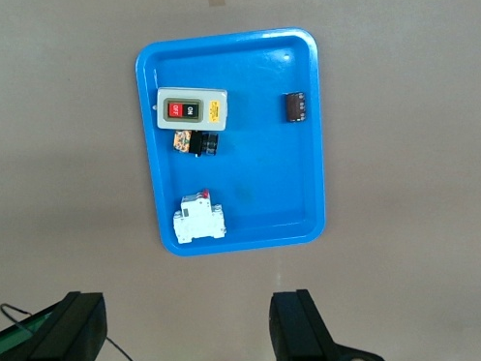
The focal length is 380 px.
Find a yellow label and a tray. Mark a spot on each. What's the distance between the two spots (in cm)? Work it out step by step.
Yellow label: at (214, 106), depth ≈ 52.0 cm
Tray: at (263, 175), depth ≈ 59.7 cm
Difference in the image plane ≈ 12.4 cm
Depth difference = 59.7 − 52.0 = 7.7 cm
Total distance = √(difference in the image plane² + depth difference²) = √(12.4² + 7.7²) = 14.6 cm
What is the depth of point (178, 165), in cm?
59.2
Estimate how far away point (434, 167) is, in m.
0.596
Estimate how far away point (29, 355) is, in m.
0.117
